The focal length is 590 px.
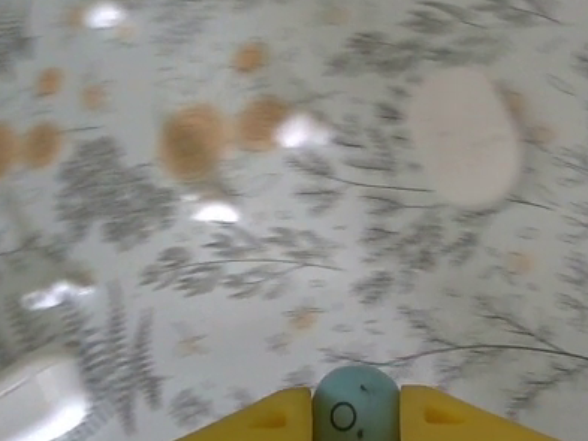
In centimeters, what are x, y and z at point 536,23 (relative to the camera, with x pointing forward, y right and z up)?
(24.2, 10.5, 8.6)

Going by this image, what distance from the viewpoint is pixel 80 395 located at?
0.305m

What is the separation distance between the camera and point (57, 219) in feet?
1.123

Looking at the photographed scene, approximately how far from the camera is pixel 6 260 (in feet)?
1.161

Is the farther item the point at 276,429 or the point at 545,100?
the point at 545,100

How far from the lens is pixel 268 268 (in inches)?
11.00

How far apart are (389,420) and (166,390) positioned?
0.746 ft

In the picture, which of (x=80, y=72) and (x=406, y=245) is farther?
(x=80, y=72)

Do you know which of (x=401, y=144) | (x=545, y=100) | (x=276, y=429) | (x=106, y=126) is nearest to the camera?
(x=276, y=429)

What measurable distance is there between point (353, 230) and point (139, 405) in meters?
0.139

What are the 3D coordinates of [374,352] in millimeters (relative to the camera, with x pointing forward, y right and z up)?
(251, 35, -56)

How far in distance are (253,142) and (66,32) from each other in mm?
158

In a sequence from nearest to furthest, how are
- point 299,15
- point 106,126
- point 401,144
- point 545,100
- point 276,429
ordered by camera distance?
point 276,429
point 545,100
point 401,144
point 299,15
point 106,126

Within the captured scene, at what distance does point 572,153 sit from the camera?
228 mm

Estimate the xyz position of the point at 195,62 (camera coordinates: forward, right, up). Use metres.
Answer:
(0.319, -0.053, 0.086)

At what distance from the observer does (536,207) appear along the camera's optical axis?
0.757 feet

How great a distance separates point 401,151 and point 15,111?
24.9 cm

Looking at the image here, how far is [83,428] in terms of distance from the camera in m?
0.311

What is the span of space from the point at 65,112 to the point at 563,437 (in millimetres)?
310

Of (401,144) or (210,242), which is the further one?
(210,242)

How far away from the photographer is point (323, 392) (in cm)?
9.0

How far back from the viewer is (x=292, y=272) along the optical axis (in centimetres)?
27.4

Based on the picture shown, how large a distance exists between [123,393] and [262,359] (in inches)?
3.16
